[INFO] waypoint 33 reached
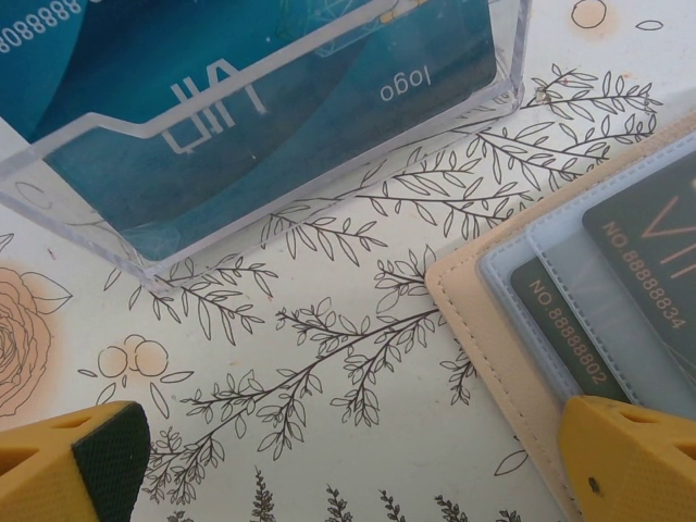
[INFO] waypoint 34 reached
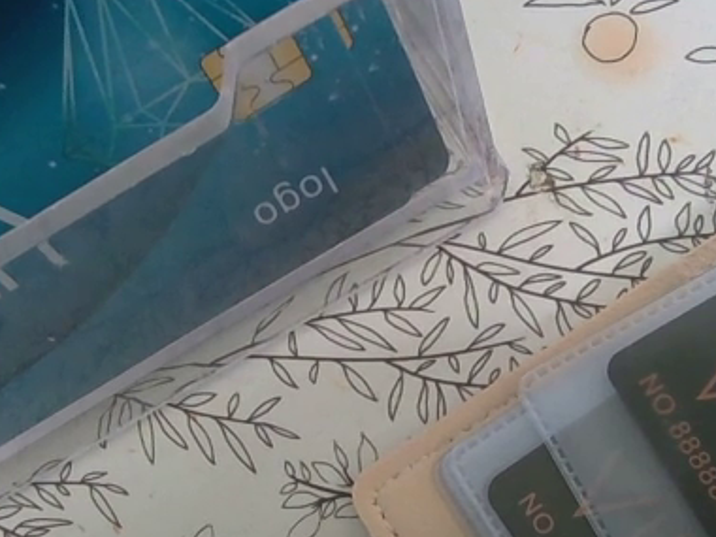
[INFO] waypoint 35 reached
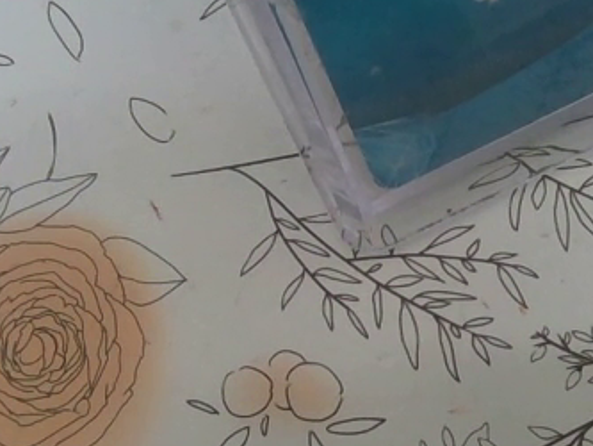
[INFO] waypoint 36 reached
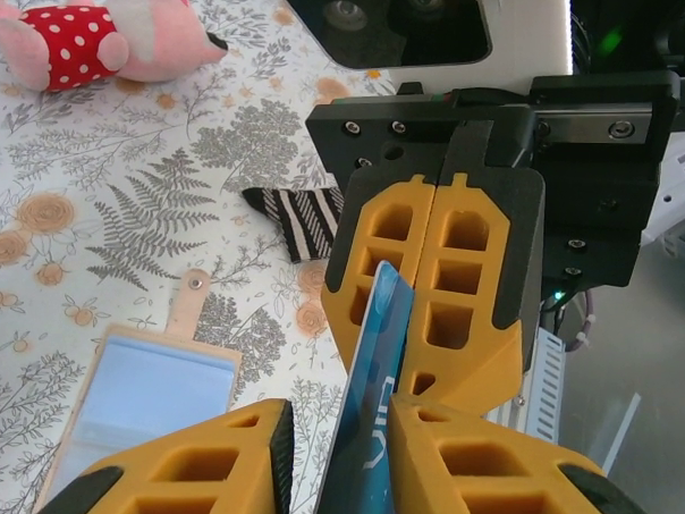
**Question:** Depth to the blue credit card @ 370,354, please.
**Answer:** 9.0 centimeters

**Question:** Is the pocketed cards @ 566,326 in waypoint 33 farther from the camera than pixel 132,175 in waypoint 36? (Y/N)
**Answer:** N

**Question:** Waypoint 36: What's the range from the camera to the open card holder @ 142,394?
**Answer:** 31.2 centimeters

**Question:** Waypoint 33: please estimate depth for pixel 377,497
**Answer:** 10.1 centimeters

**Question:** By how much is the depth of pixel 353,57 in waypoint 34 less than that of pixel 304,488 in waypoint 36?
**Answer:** 24.0 centimeters

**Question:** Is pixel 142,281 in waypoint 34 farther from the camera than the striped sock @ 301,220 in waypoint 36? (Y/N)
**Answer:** N

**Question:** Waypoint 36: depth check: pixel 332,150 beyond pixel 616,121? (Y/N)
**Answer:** Y

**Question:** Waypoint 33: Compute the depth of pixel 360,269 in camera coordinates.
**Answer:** 10.6 centimeters

